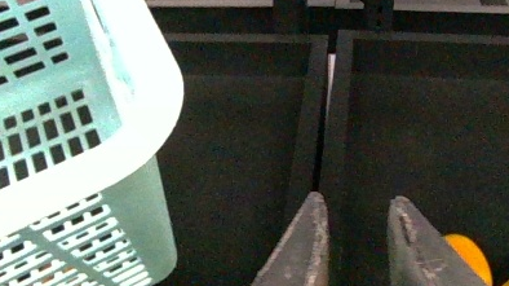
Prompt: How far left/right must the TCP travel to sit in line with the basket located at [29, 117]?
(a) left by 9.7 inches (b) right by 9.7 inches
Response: a

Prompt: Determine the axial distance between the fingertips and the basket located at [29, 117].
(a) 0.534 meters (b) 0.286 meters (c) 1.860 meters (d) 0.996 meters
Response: b

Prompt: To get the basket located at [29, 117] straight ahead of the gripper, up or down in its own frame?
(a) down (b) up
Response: a

